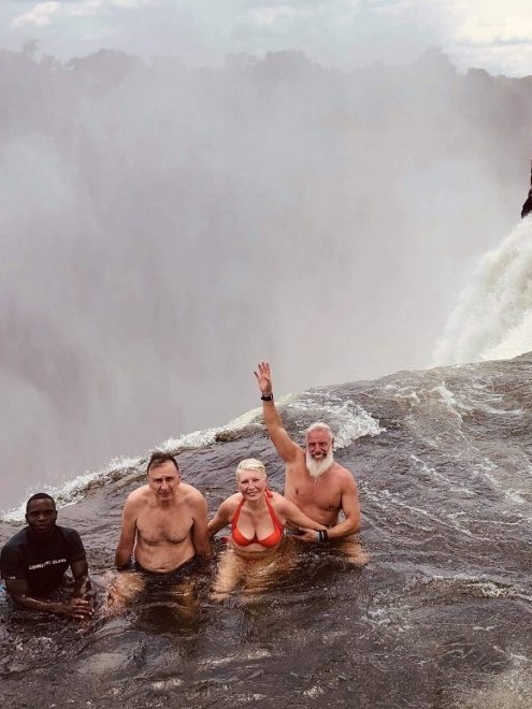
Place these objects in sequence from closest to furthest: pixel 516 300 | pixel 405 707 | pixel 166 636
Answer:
pixel 405 707 → pixel 166 636 → pixel 516 300

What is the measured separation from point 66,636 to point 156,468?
1.42 meters

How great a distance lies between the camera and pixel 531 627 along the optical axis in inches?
246

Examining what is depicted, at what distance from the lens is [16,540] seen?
22.8 feet

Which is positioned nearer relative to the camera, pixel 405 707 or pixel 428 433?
pixel 405 707

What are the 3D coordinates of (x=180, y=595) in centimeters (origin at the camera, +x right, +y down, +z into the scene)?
(-69, 195, 710)

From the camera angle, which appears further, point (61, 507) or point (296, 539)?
point (61, 507)

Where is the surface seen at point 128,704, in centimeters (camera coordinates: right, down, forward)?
(-88, 226, 571)

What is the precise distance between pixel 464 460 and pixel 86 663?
5.19 m

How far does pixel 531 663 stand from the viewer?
580 centimetres

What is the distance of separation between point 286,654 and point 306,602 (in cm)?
76

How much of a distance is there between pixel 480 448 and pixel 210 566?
4.11 m

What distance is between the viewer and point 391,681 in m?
5.73

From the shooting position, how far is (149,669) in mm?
6078

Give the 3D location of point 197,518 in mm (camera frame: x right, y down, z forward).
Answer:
(-590, 1417, 7578)

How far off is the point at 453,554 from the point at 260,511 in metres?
1.72

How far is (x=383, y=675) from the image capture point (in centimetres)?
581

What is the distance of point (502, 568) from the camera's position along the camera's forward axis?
7.21 m

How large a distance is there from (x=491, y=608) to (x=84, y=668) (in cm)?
302

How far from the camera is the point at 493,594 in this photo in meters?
6.79

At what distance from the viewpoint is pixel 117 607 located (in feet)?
22.9

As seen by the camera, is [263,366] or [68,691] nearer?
[68,691]

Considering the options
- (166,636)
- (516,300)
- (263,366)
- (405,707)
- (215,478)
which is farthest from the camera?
(516,300)
